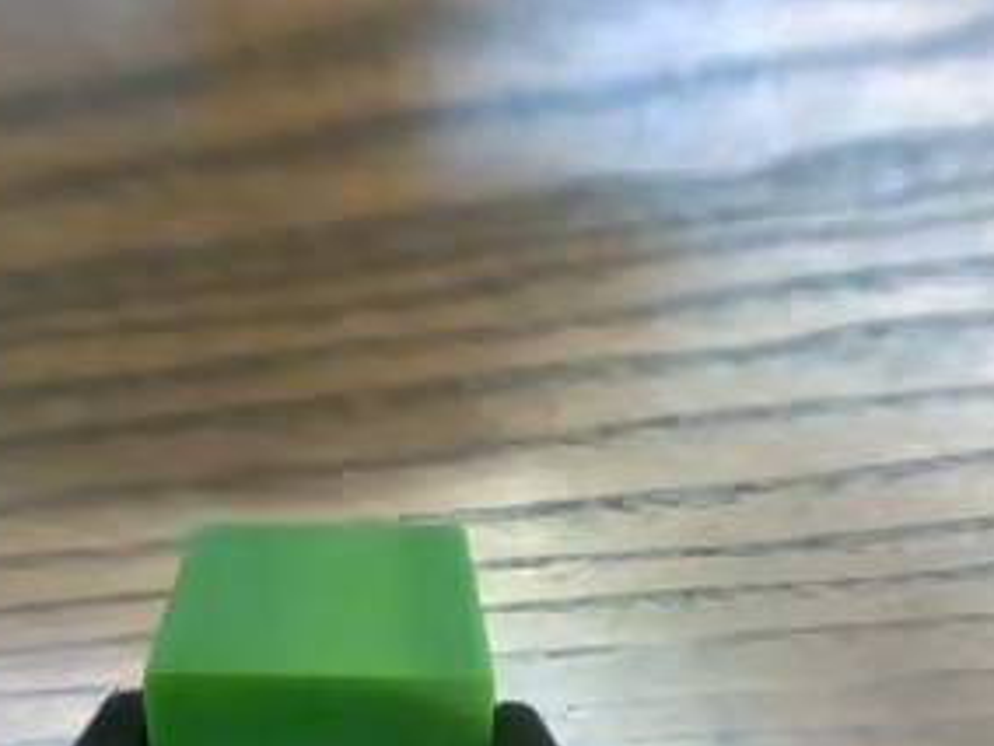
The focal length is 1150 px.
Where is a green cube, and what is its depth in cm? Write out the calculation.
Pixel: (323, 649)
Opposite edges: (152, 735), (488, 735)
Size in the image = 488 − 152 = 336 px
Real size ≈ 2.4 cm
Depth = focal length × real size / size in the image = 1150 × 2.4 / 336 = 8.2 cm
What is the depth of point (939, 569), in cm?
16.1
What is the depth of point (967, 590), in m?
0.162
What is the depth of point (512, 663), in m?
0.164
